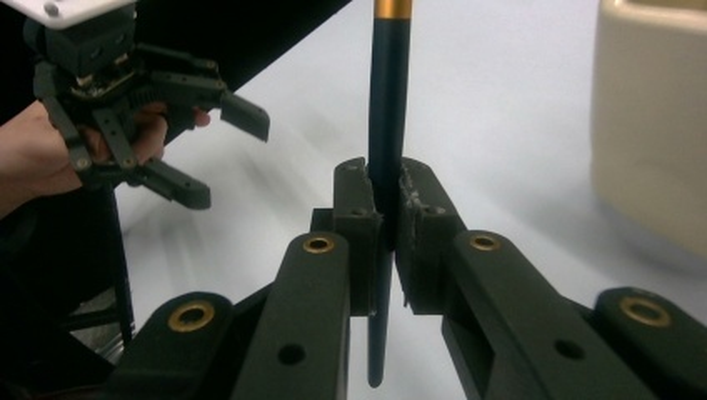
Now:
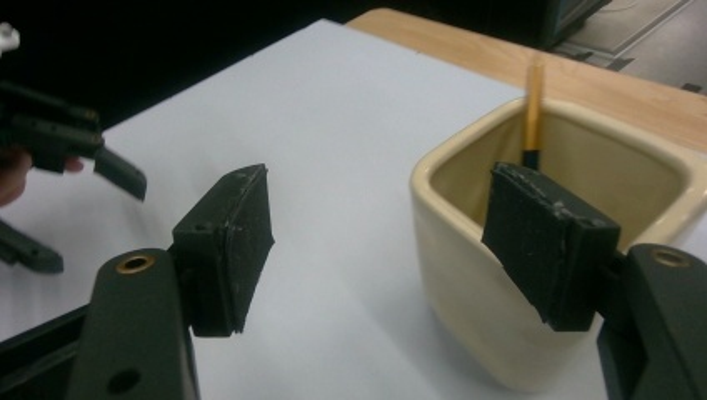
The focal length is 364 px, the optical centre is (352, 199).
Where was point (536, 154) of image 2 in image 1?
out of view
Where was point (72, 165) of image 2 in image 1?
[201, 120]
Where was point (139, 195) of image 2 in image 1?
[263, 137]
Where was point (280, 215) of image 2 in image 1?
hidden
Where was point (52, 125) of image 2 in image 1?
[185, 77]
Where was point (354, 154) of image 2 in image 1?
[466, 74]
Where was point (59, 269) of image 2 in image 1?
[207, 202]
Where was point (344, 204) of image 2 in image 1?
[466, 122]
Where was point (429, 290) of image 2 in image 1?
[603, 173]
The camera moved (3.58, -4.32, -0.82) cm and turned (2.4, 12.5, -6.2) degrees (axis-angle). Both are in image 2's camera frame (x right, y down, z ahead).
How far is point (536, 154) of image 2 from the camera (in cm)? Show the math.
Same point in image 1: out of view, so can't triangulate
Depth ≈ 16.0 cm
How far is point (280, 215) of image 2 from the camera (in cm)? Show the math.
Same point in image 1: hidden, so can't triangulate
Depth ≈ 29.5 cm
